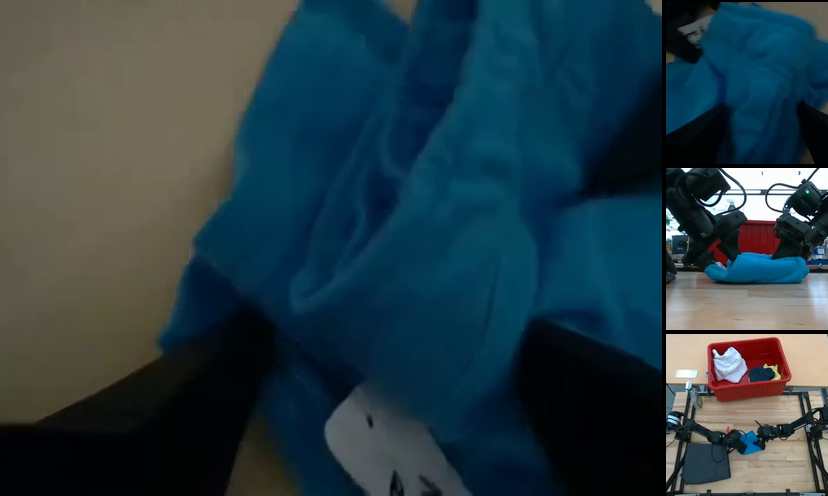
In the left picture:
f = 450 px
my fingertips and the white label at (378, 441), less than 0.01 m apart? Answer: nope
